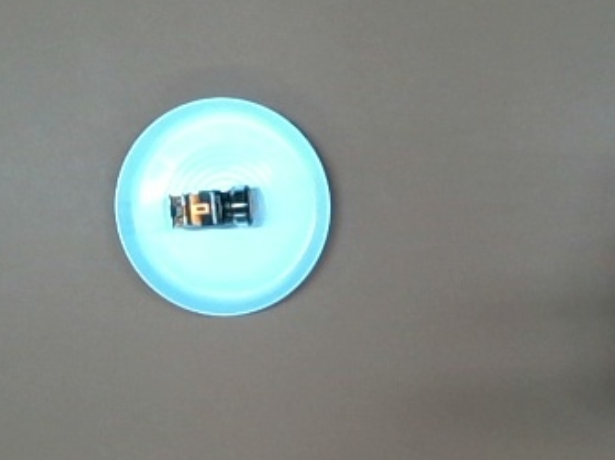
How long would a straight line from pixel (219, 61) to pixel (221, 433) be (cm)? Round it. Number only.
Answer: 33
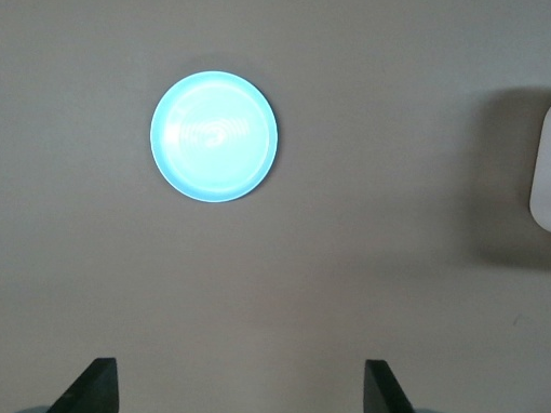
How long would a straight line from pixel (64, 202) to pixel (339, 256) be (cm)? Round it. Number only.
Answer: 44
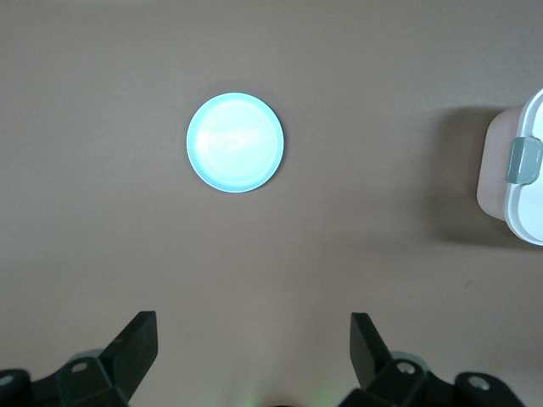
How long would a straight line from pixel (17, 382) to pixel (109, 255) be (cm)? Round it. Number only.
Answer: 65
